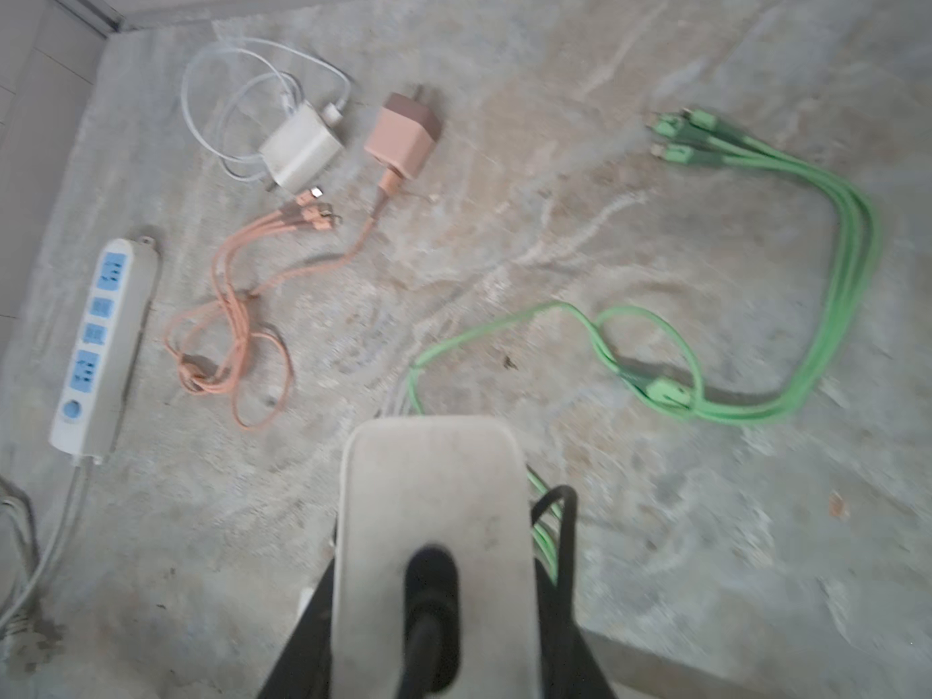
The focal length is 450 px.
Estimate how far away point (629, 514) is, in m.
0.253
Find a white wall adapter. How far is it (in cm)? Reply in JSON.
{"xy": [303, 145], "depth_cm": 36.9}
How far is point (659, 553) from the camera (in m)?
0.244
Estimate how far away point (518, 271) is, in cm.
30.5
